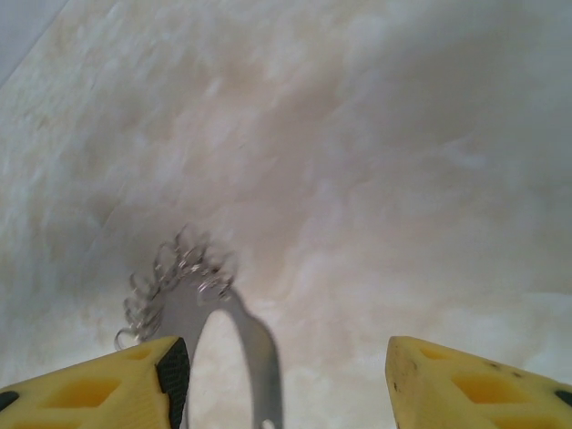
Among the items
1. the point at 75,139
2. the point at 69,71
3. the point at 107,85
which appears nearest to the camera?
the point at 107,85

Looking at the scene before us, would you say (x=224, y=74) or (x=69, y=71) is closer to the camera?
(x=224, y=74)

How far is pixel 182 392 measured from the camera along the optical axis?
3.54 inches

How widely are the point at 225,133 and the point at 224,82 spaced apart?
35 mm

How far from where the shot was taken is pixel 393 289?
157mm

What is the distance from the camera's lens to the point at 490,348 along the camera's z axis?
13.4 centimetres

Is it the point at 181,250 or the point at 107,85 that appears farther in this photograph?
the point at 107,85

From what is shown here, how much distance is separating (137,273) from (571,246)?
0.819 ft

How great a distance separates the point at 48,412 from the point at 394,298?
0.131 metres

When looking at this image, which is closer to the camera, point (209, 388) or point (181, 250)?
point (209, 388)

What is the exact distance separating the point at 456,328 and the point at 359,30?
14.7 cm

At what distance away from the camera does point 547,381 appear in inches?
2.61

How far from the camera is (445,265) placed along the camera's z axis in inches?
5.76

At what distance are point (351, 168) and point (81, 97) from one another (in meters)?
0.292

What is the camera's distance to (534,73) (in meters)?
0.137

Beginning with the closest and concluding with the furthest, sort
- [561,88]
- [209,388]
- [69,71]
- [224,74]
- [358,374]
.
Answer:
[561,88] → [358,374] → [209,388] → [224,74] → [69,71]

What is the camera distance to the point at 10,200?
1.336ft

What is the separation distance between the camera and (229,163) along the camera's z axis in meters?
0.221

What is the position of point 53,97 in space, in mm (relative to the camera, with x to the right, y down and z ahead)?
(-245, -124, 374)

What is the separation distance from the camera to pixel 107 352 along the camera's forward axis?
269 mm

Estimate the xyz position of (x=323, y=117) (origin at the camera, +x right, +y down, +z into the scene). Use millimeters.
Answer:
(20, -50, 187)

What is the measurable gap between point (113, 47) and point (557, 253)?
1.157ft

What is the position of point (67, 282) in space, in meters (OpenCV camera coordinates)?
(-0.194, 0.061, 0.314)
